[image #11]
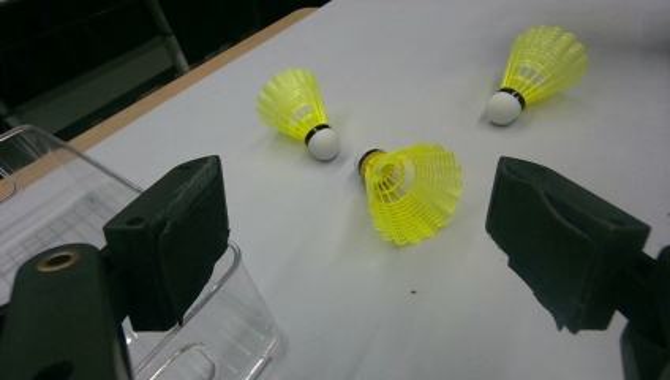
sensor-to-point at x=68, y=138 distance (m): 1.418
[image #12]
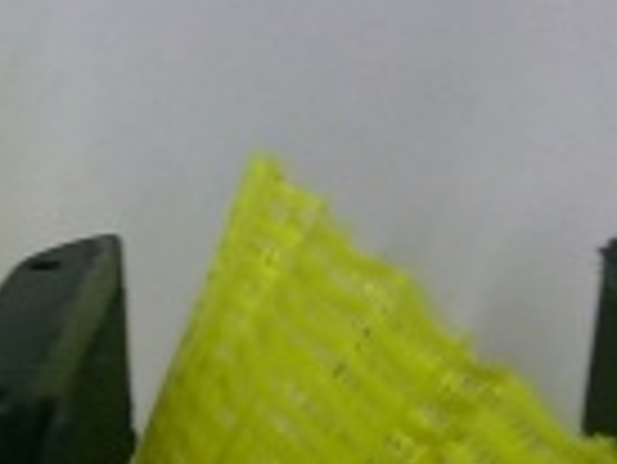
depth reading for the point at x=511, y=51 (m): 0.149
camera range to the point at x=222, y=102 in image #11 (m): 0.413
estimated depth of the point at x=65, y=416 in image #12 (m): 0.078
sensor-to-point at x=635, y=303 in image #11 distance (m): 0.062
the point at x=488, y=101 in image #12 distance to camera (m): 0.146
